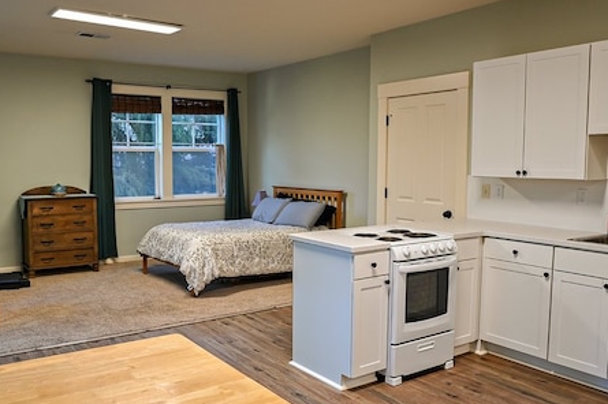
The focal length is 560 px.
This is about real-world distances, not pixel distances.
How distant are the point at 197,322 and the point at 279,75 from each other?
13.4 feet

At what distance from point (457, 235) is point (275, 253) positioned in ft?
8.61

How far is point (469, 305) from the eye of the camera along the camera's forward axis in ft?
12.9

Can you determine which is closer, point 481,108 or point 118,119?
point 481,108

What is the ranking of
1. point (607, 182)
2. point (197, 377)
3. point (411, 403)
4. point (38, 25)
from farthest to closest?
point (38, 25) → point (607, 182) → point (411, 403) → point (197, 377)

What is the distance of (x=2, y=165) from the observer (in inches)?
253

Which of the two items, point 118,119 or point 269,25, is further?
point 118,119

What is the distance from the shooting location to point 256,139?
27.1 ft

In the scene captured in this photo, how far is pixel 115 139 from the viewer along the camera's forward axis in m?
7.37

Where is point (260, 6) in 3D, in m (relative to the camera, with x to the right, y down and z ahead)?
(-0.35, -1.56, 4.49)

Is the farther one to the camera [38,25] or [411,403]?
[38,25]

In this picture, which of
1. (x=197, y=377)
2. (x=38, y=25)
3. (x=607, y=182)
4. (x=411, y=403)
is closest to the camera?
(x=197, y=377)

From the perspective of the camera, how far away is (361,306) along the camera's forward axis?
10.8 ft

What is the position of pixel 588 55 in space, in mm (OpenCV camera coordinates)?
(1752, -909, 3655)

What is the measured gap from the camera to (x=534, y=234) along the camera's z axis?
382cm

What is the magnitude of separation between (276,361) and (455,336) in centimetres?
123

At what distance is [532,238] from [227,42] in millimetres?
3728

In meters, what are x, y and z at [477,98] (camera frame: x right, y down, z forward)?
(1.27, -0.76, 4.27)

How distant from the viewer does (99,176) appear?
23.1 ft

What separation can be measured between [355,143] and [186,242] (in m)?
2.23

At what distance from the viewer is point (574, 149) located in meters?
3.74

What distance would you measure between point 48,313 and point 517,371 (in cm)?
385

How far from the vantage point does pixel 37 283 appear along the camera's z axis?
238 inches
